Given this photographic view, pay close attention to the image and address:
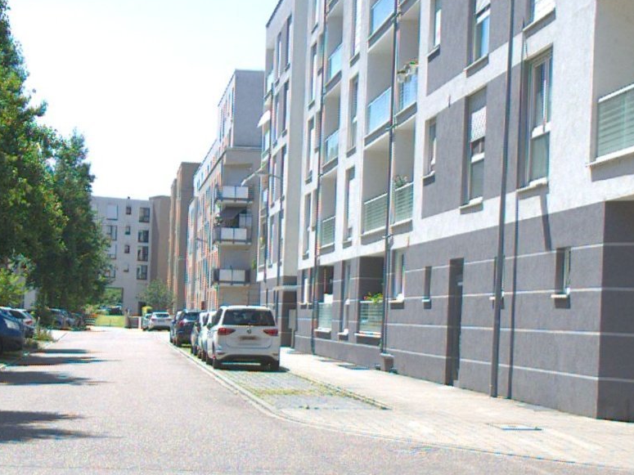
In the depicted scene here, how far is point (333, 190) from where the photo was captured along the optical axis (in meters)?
48.7

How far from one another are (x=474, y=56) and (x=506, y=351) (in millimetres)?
6862

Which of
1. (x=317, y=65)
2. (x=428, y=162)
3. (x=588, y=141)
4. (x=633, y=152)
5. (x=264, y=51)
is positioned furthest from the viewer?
(x=264, y=51)

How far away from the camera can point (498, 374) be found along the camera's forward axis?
979 inches

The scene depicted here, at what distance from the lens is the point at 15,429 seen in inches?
629

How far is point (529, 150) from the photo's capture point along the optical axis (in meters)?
24.7

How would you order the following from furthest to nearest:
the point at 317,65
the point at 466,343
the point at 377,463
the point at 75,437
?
the point at 317,65
the point at 466,343
the point at 75,437
the point at 377,463

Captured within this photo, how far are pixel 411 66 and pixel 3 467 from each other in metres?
23.9

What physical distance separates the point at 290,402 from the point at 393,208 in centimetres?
1476

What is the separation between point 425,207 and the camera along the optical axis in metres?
32.2

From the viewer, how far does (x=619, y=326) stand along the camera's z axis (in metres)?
20.2

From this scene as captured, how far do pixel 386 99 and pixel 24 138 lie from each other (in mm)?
13080

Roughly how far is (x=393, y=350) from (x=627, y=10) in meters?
15.2

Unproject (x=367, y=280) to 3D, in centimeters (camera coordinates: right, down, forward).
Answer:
(152, 124, 4041)

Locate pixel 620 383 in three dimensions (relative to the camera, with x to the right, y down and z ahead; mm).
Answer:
(4459, 2065, 20072)

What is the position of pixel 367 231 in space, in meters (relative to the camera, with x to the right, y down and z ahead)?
(1.47, -0.15, 39.24)

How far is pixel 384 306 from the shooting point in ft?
118

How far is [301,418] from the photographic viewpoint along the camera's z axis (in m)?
18.5

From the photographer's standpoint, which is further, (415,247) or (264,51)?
(264,51)

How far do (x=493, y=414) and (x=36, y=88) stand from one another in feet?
92.8

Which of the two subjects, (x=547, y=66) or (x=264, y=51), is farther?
(x=264, y=51)

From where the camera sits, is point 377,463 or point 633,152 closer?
point 377,463

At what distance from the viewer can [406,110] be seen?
3484cm
